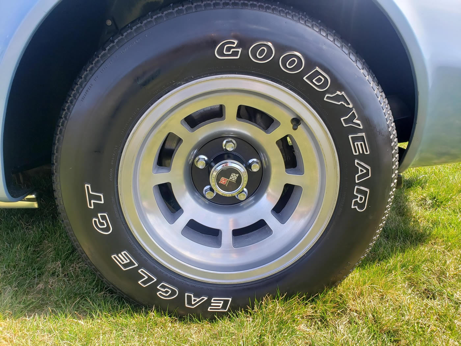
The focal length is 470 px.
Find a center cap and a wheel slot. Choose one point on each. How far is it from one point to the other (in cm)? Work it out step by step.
Center cap: pixel (229, 178), depth ≈ 94.8 cm
Wheel slot: pixel (167, 202), depth ≈ 103.0 cm
Offset in the image plane ≈ 14.5 cm
Depth offset = 103.0 - 94.8 = 8.2 cm
Straight-line distance = sqrt(offset in the image plane^2 + depth offset^2) = sqrt(14.5^2 + 8.2^2) = 16.7 cm
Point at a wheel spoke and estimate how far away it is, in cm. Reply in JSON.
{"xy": [230, 109], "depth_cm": 88.2}
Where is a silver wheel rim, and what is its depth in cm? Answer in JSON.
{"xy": [241, 215], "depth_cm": 98.3}
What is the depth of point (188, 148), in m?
0.924
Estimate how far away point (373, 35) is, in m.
0.933
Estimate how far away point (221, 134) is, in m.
0.929
